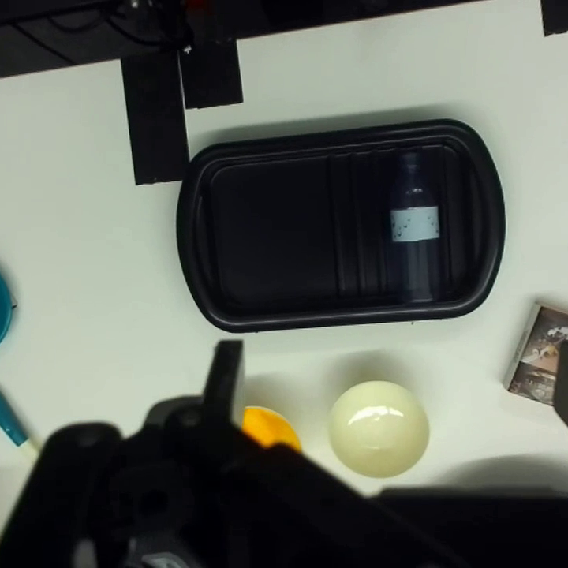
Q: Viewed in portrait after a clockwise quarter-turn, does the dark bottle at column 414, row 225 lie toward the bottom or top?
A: bottom
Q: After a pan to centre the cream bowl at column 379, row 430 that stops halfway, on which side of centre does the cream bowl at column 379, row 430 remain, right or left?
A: right
